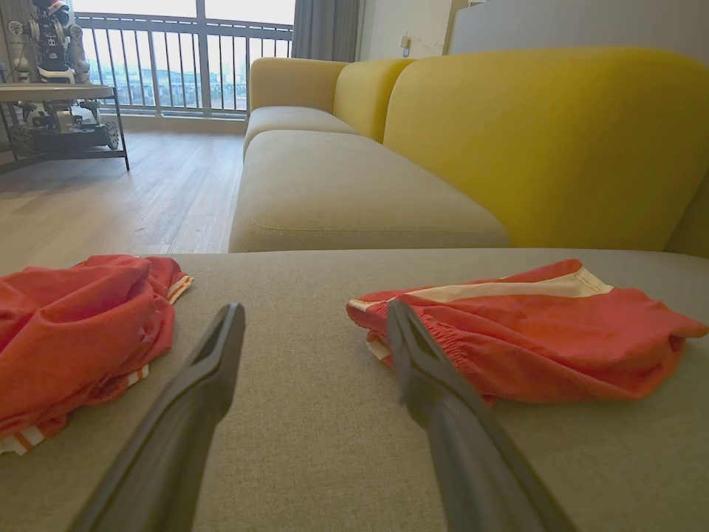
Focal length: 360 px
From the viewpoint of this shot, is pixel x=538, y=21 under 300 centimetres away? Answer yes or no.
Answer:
yes
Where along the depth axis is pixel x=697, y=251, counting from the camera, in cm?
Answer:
76.7 centimetres
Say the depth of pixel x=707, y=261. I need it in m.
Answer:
0.681 metres
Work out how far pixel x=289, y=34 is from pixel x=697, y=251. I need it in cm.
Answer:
361.5 centimetres
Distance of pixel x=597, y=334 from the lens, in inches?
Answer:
12.3 inches
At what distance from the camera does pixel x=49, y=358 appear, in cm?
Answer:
17.6 centimetres
